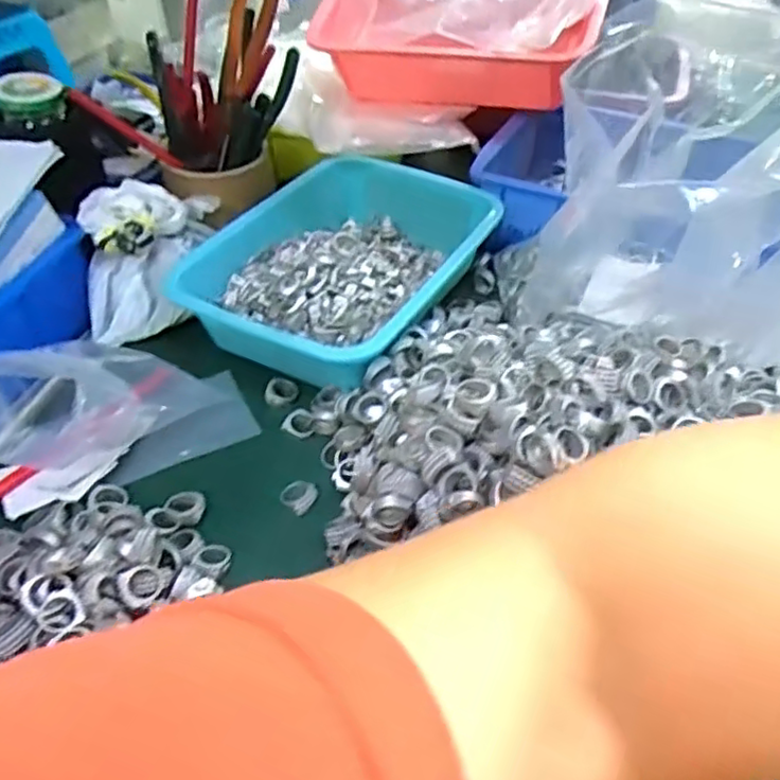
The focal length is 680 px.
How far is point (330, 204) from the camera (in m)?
0.557
